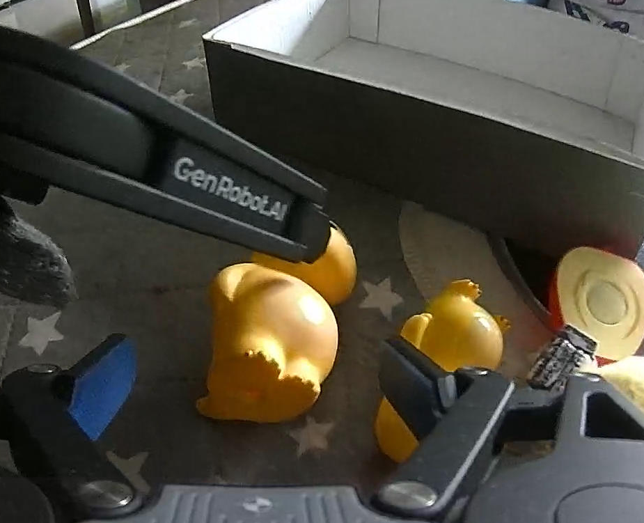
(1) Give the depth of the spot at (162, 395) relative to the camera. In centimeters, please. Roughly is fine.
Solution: about 21 centimeters
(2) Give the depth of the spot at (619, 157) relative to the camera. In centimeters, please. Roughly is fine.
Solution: about 21 centimeters
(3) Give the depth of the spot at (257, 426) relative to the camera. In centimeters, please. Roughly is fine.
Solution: about 20 centimeters
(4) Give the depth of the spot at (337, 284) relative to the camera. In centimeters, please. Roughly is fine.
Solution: about 22 centimeters
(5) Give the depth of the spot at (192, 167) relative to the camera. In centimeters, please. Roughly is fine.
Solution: about 8 centimeters
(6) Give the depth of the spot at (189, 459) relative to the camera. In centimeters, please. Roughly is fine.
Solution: about 19 centimeters
